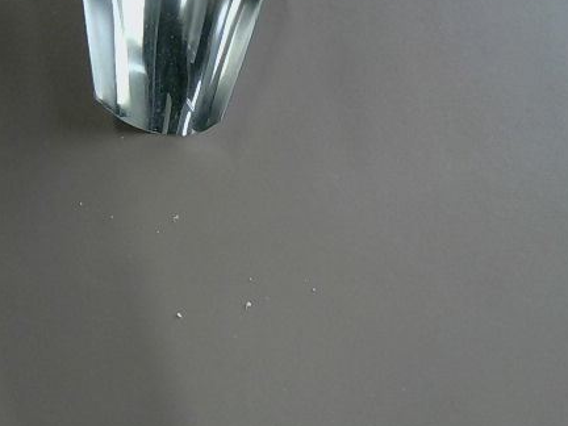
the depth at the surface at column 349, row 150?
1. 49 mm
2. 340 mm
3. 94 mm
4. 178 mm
2
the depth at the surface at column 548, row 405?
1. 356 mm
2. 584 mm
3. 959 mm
1
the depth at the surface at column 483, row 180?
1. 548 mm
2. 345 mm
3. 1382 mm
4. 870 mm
2
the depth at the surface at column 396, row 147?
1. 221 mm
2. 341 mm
2
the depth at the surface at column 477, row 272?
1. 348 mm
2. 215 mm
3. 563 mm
1
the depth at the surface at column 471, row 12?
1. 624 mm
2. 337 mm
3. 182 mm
2
